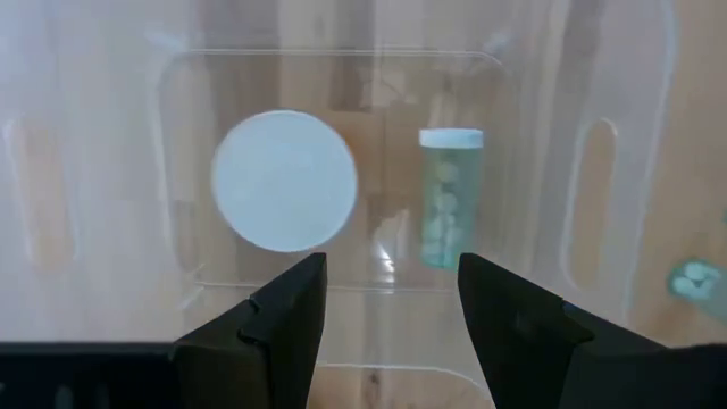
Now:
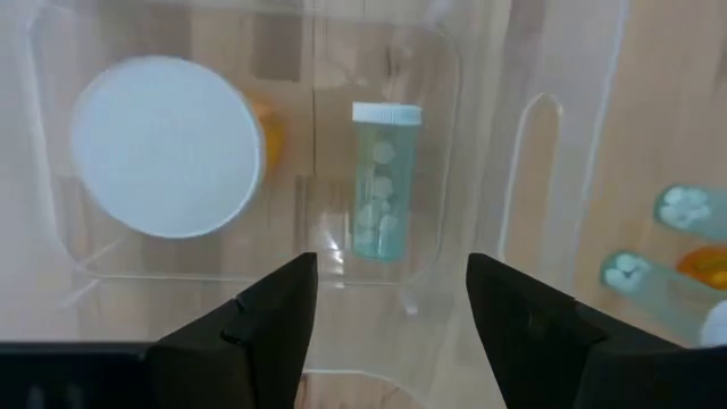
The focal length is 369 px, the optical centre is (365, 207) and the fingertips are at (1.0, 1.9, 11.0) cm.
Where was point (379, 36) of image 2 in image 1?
[442, 69]
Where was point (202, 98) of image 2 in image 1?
[309, 140]
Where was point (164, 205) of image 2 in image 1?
[280, 224]
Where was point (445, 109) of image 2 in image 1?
[503, 130]
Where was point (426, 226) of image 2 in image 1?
[489, 237]
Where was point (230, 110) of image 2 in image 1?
[330, 148]
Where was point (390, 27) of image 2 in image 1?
[451, 60]
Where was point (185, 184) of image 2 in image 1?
[296, 208]
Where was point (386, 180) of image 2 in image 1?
[451, 196]
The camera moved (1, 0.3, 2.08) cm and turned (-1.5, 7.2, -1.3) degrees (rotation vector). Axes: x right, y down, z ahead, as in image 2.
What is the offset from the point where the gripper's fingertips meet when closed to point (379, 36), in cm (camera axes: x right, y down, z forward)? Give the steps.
Match in image 1: (442, 69)
Lens distortion: small
Without the rotation = (442, 69) rotated by (1.5, -7.2, 1.3) degrees = (398, 62)
Parallax in y = 62 - 36 = 26 px
Pixels from centre = 62 - 207 = -145 px
Depth = (focal length * move down - pixels from centre * move ahead) / parallax = (369 * 0.3 - (-145) * 2.08) / 26 = (110.7 - (-301.6)) / 26 = 412.3 / 26 = 15.9 cm
Right of the camera = (x - centre x) * depth / focal length = (379 - 365) * 15.9 / 369 = 0.6 cm
Down from the camera = (y - centre y) * depth / focal length = (36 - 207) * 15.9 / 369 = -7.4 cm
From the fingertips = (right, down, depth) - fingertips = (0.6, -7.4, 15.9) - (1.0, 1.9, 11.0) = (-0.4, -9.3, 4.9) cm
Between the fingers? no
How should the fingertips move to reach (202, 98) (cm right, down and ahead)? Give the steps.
Match in image 1: (309, 140)
Lens distortion: small
Without the rotation = (309, 140) rotated by (1.5, -7.2, 1.3) degrees = (262, 126)
Parallax in x = 262 - 202 = 60 px
Pixels from centre = 262 - 365 = -103 px
Depth = (focal length * move right - pixels from centre * move ahead) / parallax = (369 * 1 - (-103) * 2.08) / 60 = (369 - (-214.24)) / 60 = 583.24 / 60 = 9.7 cm
Right of the camera = (x - centre x) * depth / focal length = (202 - 365) * 9.7 / 369 = -4.3 cm
Down from the camera = (y - centre y) * depth / focal length = (98 - 207) * 9.7 / 369 = -2.9 cm
From the fingertips = (right, down, depth) - fingertips = (-4.3, -2.9, 9.7) - (1.0, 1.9, 11.0) = (-5.3, -4.8, -1.3) cm
Between the fingers? no
